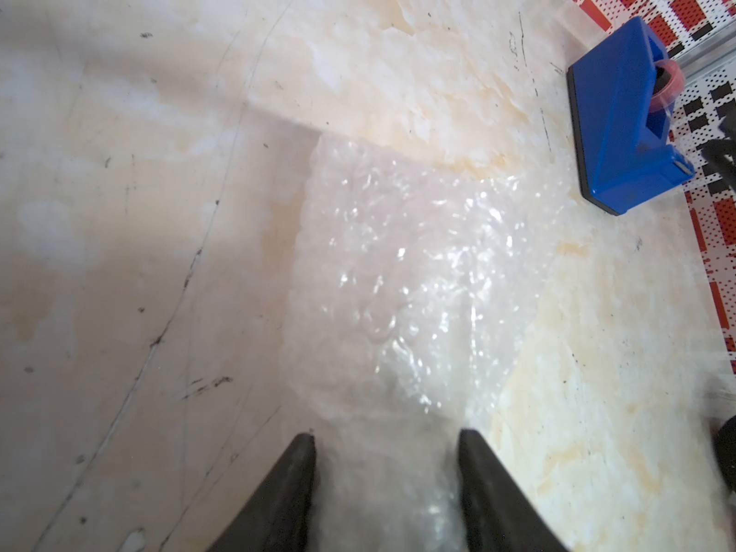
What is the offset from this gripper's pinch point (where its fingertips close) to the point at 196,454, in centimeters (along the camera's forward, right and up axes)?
(1.3, -6.3, -0.7)

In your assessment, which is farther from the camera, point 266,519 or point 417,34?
point 417,34

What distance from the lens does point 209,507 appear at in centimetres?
10.7

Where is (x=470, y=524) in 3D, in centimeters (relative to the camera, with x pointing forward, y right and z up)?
(7.9, 2.7, -6.0)

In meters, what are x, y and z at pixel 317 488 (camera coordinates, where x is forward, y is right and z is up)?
(0.093, -0.015, -0.059)

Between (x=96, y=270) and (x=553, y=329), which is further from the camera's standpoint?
(x=553, y=329)

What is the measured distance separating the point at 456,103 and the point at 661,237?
1.083ft

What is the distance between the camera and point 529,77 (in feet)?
0.909

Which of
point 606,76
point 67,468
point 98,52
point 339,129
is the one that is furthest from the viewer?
point 606,76

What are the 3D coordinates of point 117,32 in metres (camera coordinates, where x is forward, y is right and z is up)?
(0.124, -0.097, 0.089)

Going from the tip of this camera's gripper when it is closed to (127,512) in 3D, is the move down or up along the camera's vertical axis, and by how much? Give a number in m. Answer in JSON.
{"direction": "down", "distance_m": 0.018}

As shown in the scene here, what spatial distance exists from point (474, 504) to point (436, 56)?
0.804 ft

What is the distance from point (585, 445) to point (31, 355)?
0.938 ft

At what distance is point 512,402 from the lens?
0.600 ft

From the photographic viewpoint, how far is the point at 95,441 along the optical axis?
0.098 m

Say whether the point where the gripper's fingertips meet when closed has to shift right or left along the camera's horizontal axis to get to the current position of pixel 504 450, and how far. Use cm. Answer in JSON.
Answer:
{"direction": "right", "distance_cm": 7.3}

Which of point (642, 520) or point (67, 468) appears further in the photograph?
point (642, 520)

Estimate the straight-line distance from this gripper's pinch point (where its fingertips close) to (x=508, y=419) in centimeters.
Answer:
11.8

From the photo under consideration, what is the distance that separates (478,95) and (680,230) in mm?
385

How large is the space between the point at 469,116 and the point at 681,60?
0.568m

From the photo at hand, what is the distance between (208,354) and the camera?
0.116 m

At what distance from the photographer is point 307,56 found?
0.163 metres

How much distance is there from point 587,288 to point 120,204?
0.305 meters

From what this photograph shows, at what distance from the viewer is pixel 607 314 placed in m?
0.257

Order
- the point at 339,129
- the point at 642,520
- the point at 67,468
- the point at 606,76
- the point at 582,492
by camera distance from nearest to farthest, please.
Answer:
the point at 67,468
the point at 339,129
the point at 582,492
the point at 642,520
the point at 606,76

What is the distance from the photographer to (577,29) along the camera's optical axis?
367mm

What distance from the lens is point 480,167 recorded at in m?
0.214
